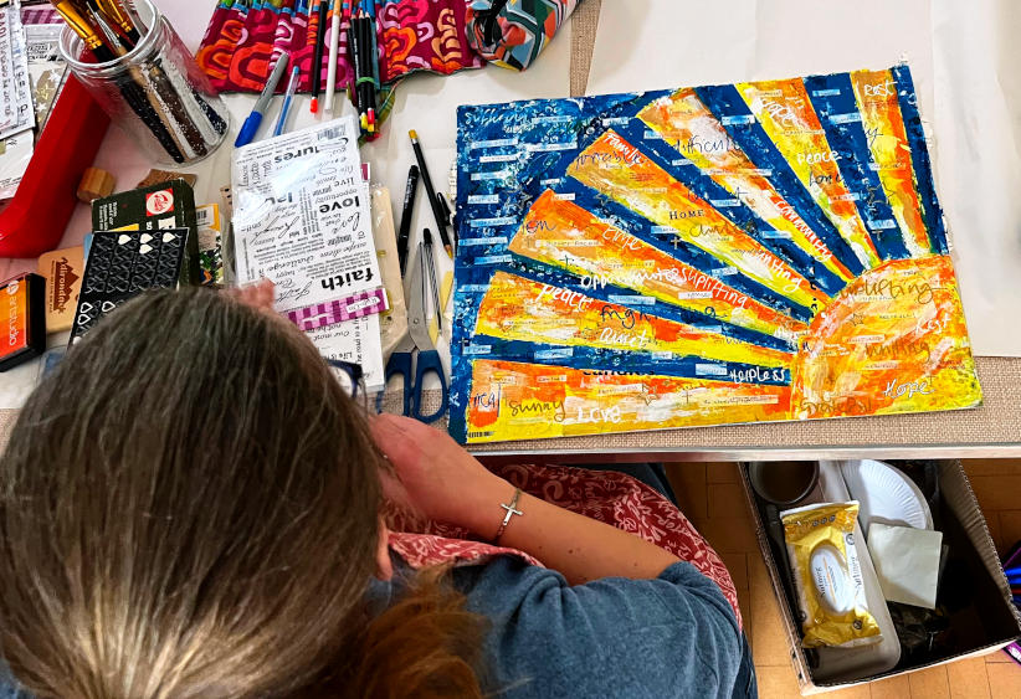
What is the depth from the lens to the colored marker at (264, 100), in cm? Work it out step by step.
Edges: (287, 53), (240, 147)
Actual span across the line of sight ≈ 13.1 cm
Span in the image = sqrt((287 - 240)^2 + (147 - 53)^2) = 105 px
Focal length ≈ 730 px
Depth = focal length * actual span / span in the image = 730 * 13.1 / 105 = 91.1 cm
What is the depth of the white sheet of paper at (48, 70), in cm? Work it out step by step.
Edges: (32, 23), (41, 128)
Actual span across the line of sight ≈ 13.1 cm
Span in the image = sqrt((41 - 32)^2 + (128 - 23)^2) = 105 px
Depth = focal length * actual span / span in the image = 730 * 13.1 / 105 = 91.1 cm
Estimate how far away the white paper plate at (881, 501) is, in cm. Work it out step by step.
Edges: (842, 464), (933, 529)
Actual span across the line of sight ≈ 17.0 cm
Span in the image = sqrt((933 - 842)^2 + (529 - 464)^2) = 112 px
Depth = focal length * actual span / span in the image = 730 * 17.0 / 112 = 110.8 cm
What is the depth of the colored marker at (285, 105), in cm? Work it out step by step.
Edges: (298, 67), (276, 136)
Actual span across the line of sight ≈ 9.1 cm
Span in the image = sqrt((298 - 276)^2 + (136 - 67)^2) = 72 px
Depth = focal length * actual span / span in the image = 730 * 9.1 / 72 = 92.3 cm
